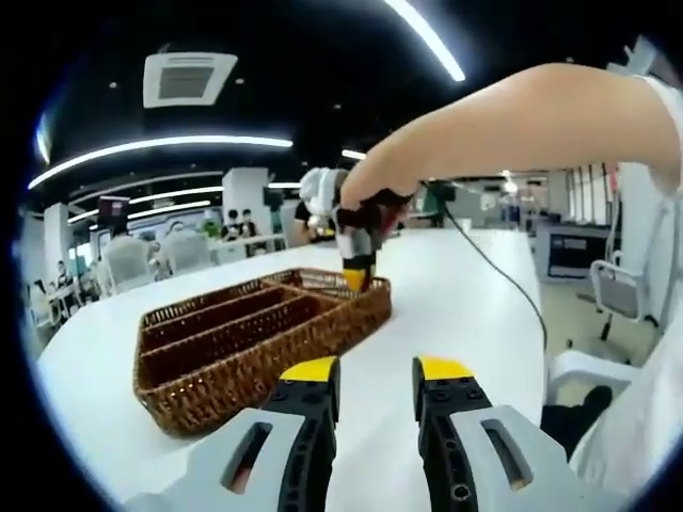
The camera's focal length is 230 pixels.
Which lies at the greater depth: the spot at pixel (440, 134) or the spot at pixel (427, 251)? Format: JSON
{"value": "spot at pixel (427, 251)"}
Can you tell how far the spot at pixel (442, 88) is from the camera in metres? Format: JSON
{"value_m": 2.233}
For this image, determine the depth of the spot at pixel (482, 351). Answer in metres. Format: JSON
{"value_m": 0.208}
